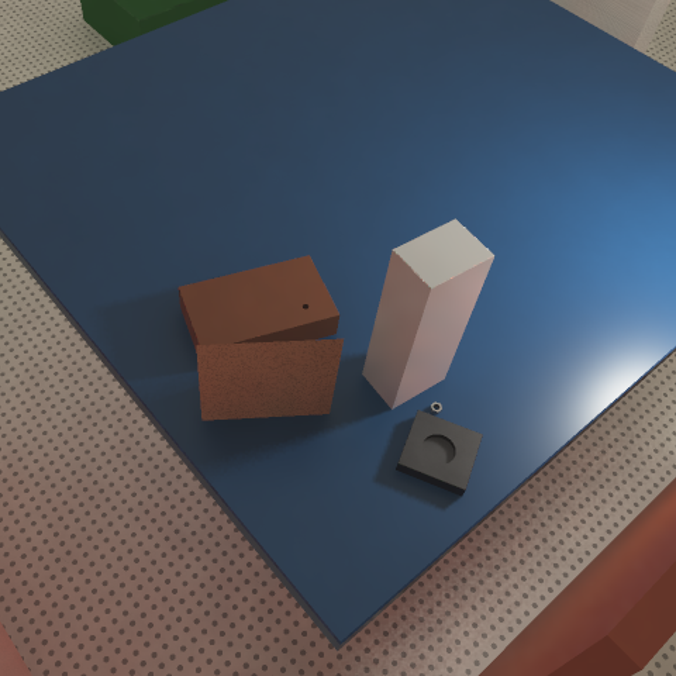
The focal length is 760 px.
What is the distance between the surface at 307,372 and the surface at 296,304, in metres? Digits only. 0.152
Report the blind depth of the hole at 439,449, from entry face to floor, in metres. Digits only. 0.007
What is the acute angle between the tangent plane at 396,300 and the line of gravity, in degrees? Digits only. 0
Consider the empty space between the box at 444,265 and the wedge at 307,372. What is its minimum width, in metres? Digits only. 0.050
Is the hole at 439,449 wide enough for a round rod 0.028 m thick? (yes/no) Yes.
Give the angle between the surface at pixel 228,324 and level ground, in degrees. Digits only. 0
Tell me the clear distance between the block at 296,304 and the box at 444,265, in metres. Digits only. 0.070
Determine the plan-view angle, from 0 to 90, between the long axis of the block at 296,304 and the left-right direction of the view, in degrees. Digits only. 22
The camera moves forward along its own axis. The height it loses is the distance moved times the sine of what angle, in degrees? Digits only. 54
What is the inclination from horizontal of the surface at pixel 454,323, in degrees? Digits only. 90
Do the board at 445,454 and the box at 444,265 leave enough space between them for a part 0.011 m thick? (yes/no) Yes.
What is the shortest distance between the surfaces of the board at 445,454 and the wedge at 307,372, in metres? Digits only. 0.099
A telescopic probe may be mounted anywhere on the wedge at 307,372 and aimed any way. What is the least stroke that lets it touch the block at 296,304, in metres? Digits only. 0.023
